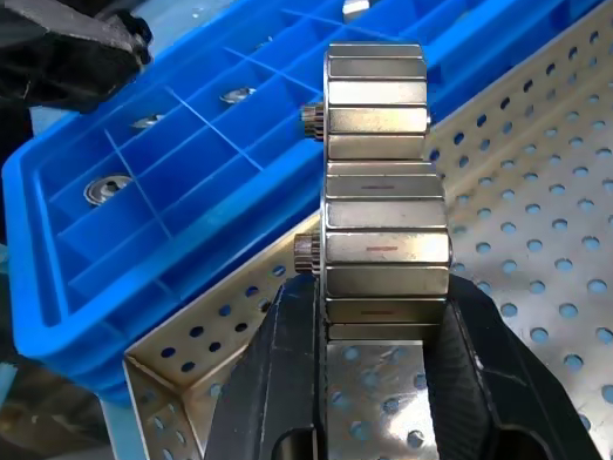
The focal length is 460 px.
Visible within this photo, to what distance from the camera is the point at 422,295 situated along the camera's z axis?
0.257ft

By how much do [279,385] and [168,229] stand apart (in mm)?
187

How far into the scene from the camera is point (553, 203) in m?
0.194

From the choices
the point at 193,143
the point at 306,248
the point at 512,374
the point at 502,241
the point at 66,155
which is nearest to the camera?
the point at 512,374

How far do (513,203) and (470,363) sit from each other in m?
0.155

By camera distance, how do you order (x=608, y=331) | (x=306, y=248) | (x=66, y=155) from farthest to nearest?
1. (x=66, y=155)
2. (x=608, y=331)
3. (x=306, y=248)

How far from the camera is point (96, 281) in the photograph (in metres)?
0.232

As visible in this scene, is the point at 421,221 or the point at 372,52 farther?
the point at 372,52

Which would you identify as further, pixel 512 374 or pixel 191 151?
pixel 191 151

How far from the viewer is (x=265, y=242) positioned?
19.7cm

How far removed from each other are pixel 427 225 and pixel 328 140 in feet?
0.105

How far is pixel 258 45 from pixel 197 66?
53mm

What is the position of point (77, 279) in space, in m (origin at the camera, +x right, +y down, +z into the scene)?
(-0.114, 0.025, 0.230)

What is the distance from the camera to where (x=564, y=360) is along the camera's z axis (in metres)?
0.154

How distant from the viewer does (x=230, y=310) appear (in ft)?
0.646

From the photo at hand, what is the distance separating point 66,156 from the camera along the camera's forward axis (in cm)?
34.3

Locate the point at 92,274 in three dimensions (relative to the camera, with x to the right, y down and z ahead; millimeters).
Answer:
(-107, 22, 232)

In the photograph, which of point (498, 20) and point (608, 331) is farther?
point (498, 20)

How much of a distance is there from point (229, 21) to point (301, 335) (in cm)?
34.6

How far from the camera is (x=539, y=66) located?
0.211m

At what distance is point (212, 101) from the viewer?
32.3 cm

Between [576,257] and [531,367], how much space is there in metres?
0.133

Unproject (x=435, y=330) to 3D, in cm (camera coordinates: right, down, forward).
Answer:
(2.3, 1.8, 8.2)
